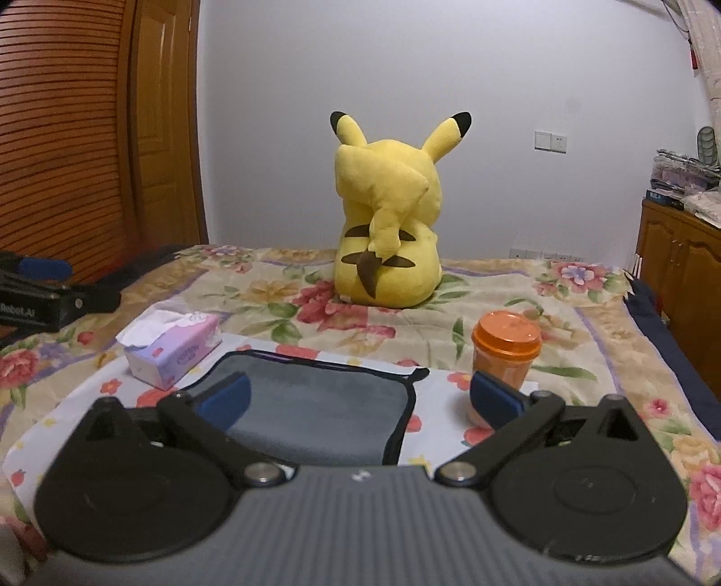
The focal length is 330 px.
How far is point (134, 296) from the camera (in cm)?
68.9
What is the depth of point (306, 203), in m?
1.745
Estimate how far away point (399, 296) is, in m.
0.681
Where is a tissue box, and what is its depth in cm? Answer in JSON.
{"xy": [161, 363], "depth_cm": 40.4}
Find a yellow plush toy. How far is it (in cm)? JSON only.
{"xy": [386, 181], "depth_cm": 59.8}
